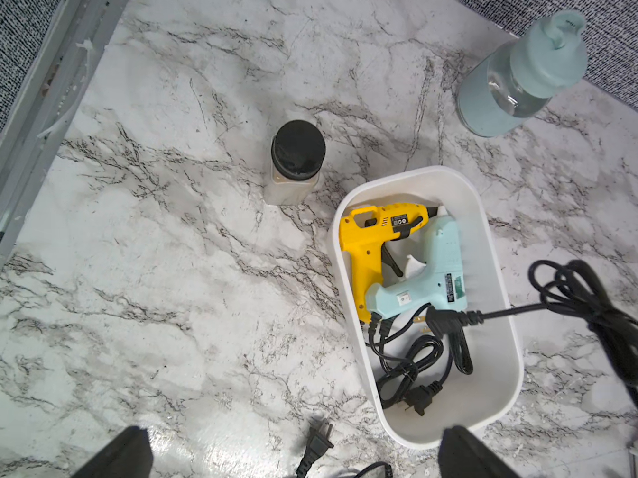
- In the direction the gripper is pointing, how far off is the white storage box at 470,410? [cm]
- 17cm from the fingertips.
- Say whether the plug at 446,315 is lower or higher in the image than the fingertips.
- In the image, the plug at 446,315 appears higher than the fingertips.
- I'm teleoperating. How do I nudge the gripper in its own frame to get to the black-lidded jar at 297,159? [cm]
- Go 1cm right, 4cm up and 19cm forward.
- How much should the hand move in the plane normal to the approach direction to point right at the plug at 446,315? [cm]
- You'd move 16cm right and 10cm down.
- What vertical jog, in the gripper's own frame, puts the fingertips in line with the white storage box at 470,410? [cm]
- The gripper should go 20cm down.
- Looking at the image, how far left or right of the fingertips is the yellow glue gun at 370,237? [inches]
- Approximately 3in right.
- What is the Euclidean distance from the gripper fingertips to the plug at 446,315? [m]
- roughly 0.28m
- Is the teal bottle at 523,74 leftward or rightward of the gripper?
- Easy: right.
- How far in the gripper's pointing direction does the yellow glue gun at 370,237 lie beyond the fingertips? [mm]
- The yellow glue gun at 370,237: 242mm.
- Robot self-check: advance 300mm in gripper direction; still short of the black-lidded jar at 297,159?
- No
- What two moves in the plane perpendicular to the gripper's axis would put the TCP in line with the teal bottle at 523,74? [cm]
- Go 23cm right and 10cm up.
